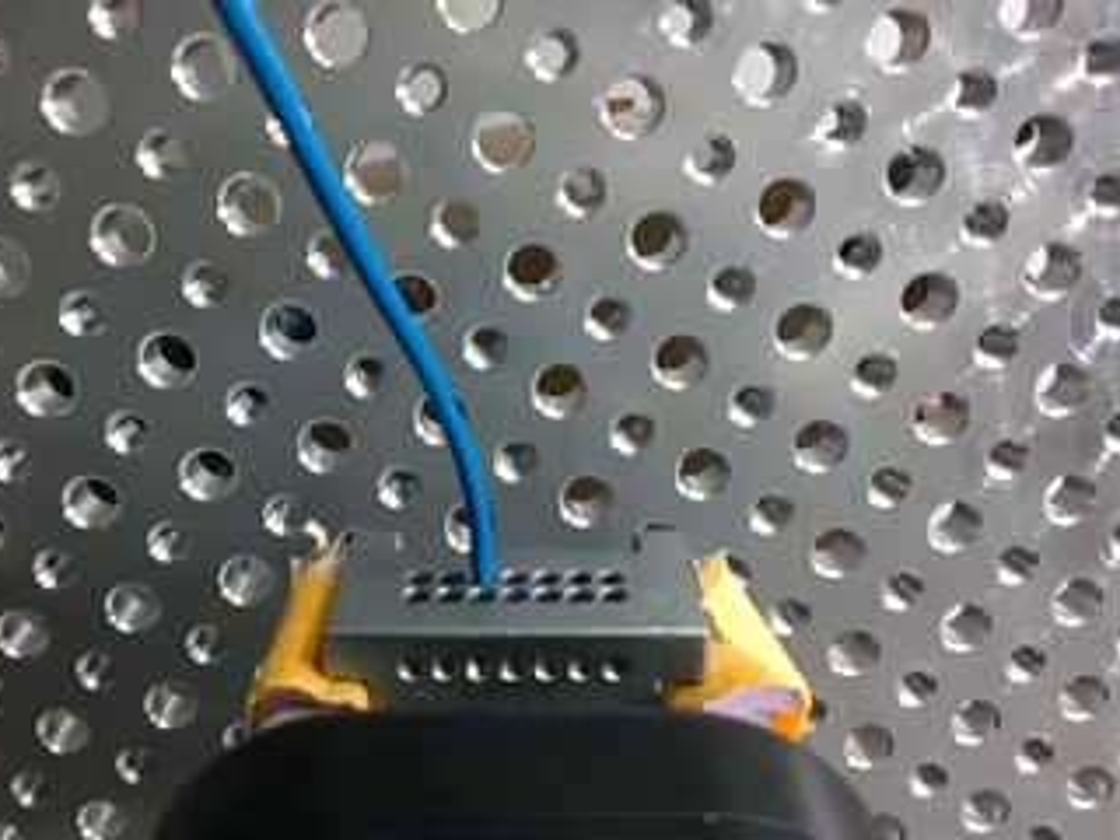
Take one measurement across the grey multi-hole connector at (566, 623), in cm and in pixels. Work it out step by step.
Physical span ≈ 4.1 cm
Endpoints: (326, 630), (704, 620)
Span in pixels = √((704 - 326)² + (630 - 620)²) = 378 px
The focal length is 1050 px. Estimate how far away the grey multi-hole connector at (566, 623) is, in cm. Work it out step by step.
Depth = focal length · physical span / span in pixels = 1050 · 4.1 / 378 = 11.4 cm
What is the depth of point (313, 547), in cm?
18.0
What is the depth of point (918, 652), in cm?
19.0
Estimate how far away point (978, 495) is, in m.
0.181
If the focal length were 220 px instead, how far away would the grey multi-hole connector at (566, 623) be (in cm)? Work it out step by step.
Depth = focal length · physical span / span in pixels = 220 · 4.1 / 378 = 2.4 cm
